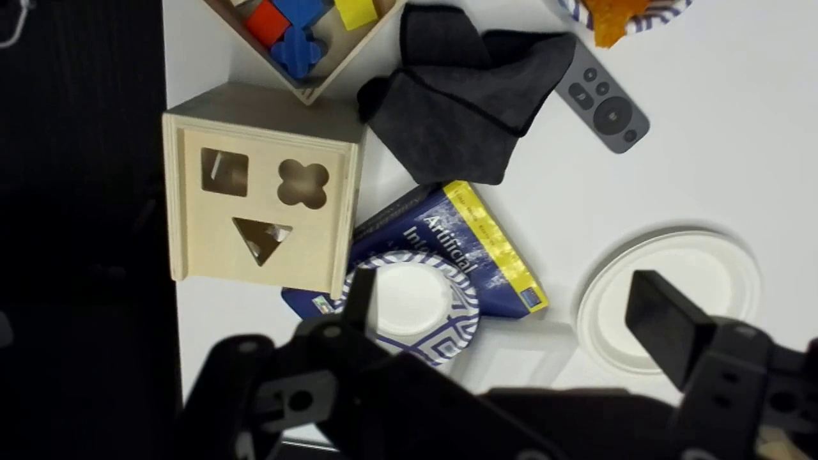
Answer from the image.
Operator: Across, is the top panel bigger than 0.2 meters? (Y/N)
Robot: N
Operator: Depth reading at the top panel?
Robot: ~0.374 meters
Operator: What's the camera's distance to the cut-outs?
Robot: ~0.399 meters
Operator: Taking depth into account, what's the distance between the cut-outs at pixel (x=225, y=173) and the top panel at pixel (x=262, y=206)?
Robot: ~0.056 meters
